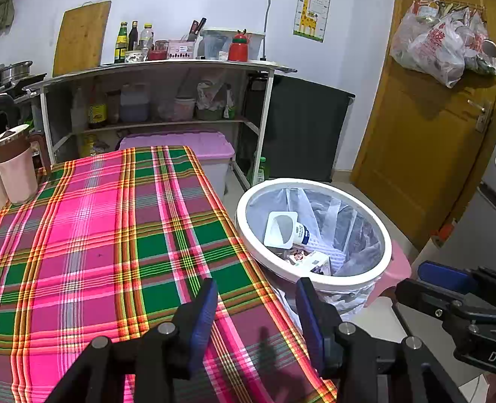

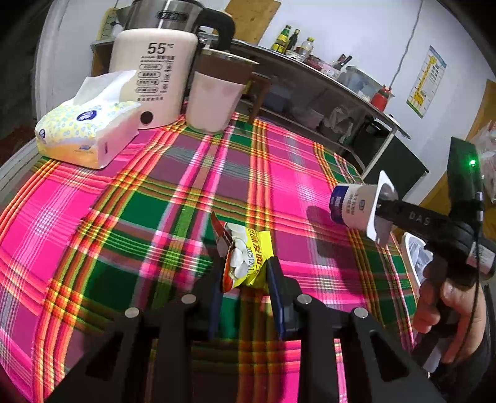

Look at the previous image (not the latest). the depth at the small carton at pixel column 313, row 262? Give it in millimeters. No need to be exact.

approx. 338 millimeters

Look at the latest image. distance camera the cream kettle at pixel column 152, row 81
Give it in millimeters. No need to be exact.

approx. 192 millimeters

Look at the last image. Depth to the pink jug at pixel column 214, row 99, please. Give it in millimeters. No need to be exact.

approx. 240 millimeters

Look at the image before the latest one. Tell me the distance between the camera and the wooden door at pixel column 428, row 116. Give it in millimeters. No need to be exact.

approx. 964 millimeters

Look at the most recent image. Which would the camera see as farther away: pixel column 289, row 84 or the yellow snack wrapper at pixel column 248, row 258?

pixel column 289, row 84

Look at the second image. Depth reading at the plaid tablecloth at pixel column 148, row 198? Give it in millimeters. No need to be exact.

approx. 161 millimeters

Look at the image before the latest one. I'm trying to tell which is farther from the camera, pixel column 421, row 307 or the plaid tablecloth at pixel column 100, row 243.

the plaid tablecloth at pixel column 100, row 243

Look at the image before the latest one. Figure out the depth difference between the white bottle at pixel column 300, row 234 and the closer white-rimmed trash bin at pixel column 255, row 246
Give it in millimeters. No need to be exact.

approx. 117 millimeters

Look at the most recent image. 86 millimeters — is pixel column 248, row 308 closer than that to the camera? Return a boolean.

false

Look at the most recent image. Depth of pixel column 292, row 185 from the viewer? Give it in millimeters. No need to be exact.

approx. 258 millimeters

